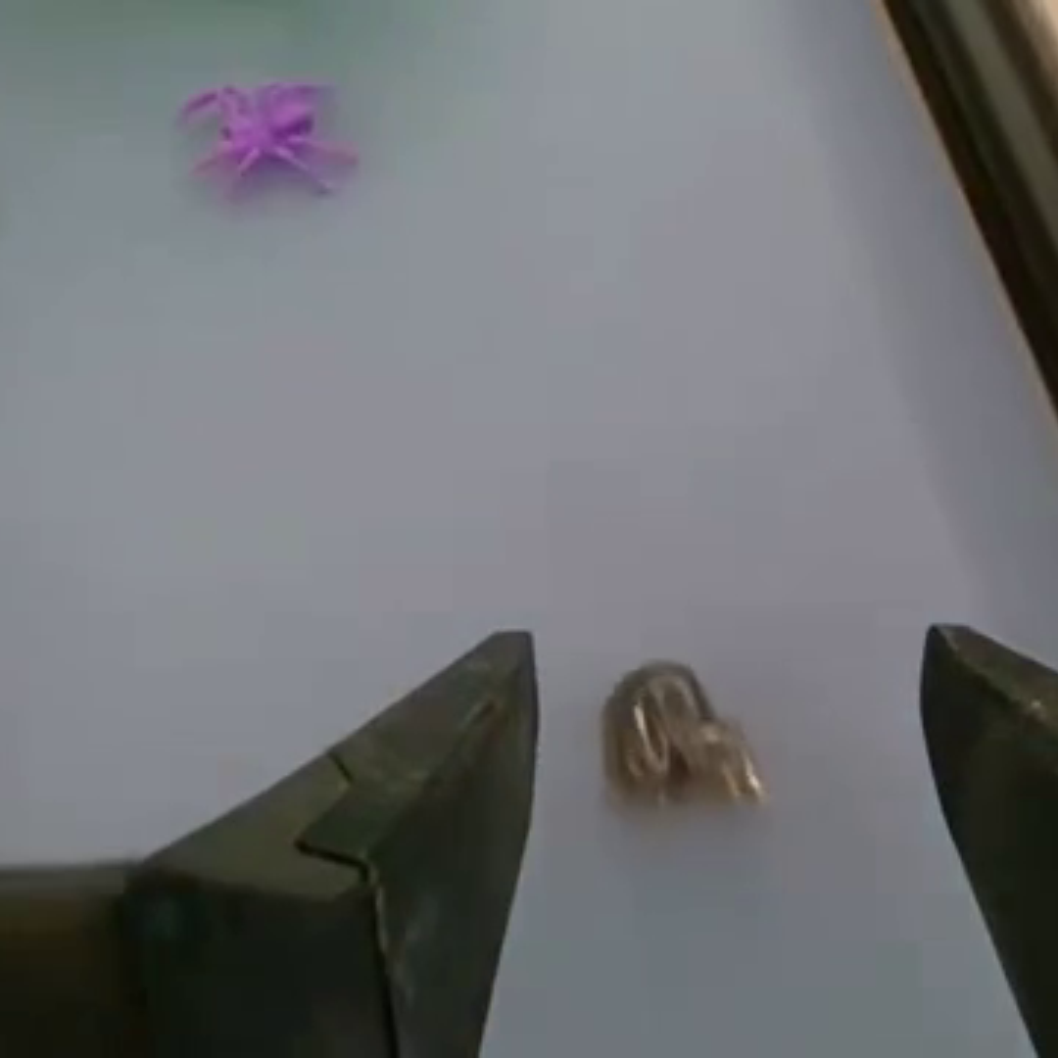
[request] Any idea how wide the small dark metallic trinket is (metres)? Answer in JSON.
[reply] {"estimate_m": 0.022}
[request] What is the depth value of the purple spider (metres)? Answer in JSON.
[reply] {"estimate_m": 0.195}
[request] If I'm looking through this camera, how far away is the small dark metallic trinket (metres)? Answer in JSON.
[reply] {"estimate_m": 0.154}
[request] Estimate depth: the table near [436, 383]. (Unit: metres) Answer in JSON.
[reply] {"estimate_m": 0.177}
